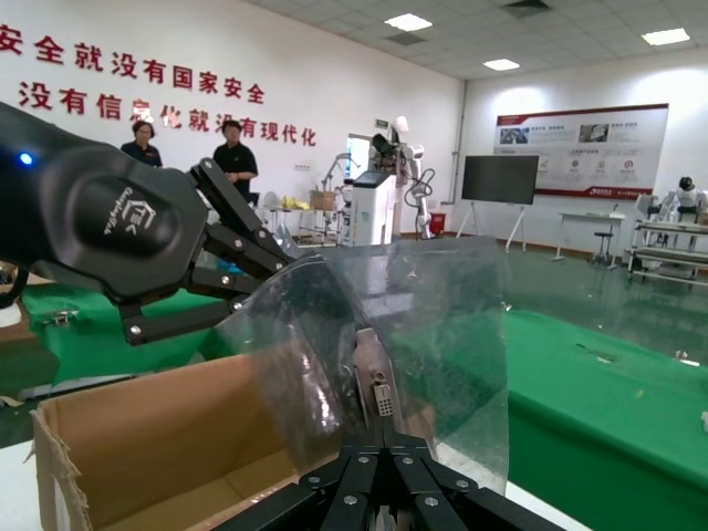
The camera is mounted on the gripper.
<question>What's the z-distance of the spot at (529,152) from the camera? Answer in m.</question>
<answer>about 7.04 m</answer>
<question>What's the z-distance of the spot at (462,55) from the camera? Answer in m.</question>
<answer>about 6.72 m</answer>
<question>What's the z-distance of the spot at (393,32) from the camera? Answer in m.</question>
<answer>about 6.14 m</answer>
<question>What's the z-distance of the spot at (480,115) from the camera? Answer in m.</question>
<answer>about 7.66 m</answer>
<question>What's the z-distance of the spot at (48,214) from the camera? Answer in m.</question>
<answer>about 0.18 m</answer>
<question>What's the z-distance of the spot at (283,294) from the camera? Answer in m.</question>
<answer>about 0.18 m</answer>
